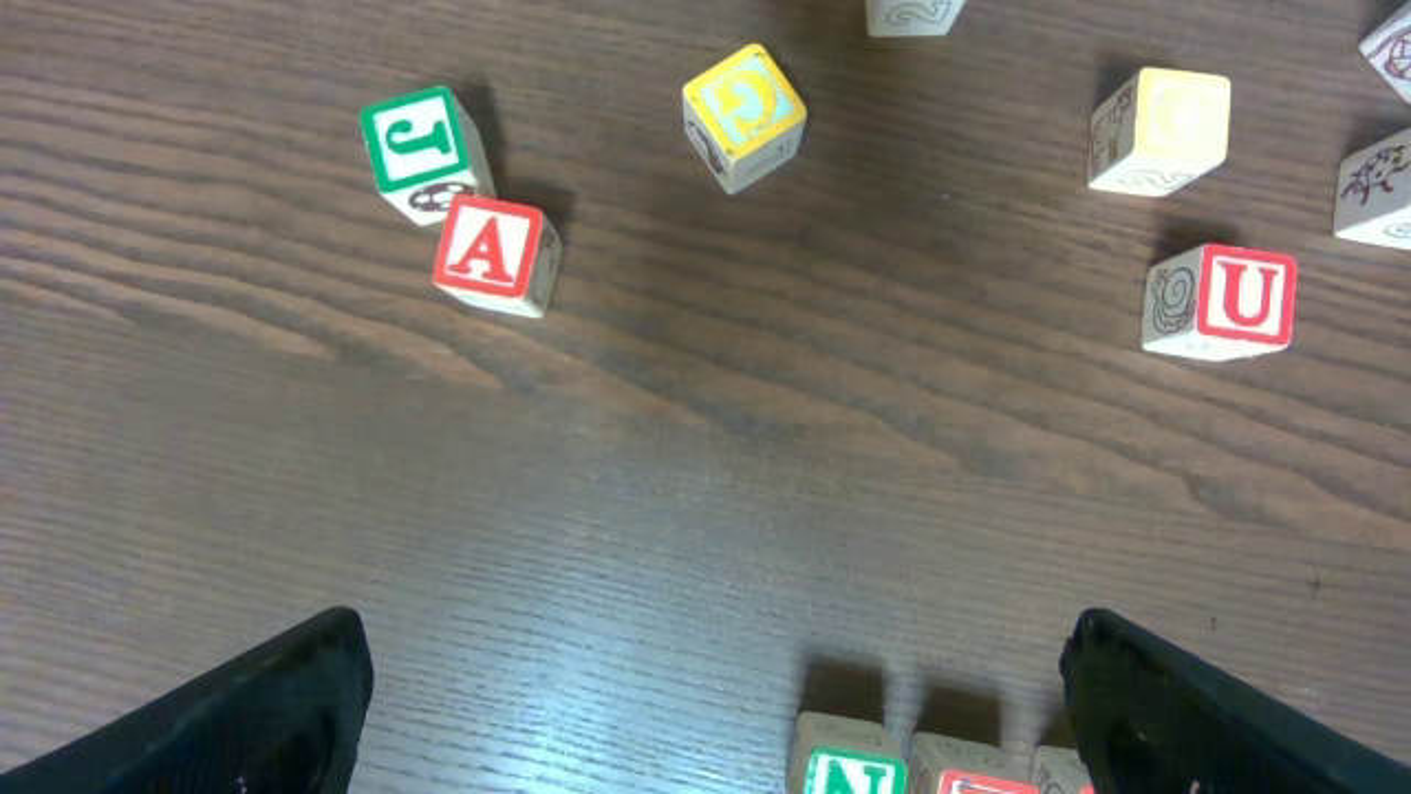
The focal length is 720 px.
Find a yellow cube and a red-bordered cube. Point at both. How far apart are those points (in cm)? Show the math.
Yellow cube: pixel (1162, 120), depth ≈ 22.6 cm
Red-bordered cube: pixel (501, 245), depth ≈ 22.3 cm
Offset across the image ≈ 21.3 cm
Depth offset = 22.6 − 22.3 = 0.3 cm
Straight-line distance = √(offset across the image² + depth offset²) = √(21.3² + 0.3²) = 21.3 cm
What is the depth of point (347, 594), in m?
0.243
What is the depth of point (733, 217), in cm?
25.5
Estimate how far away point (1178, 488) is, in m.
0.247
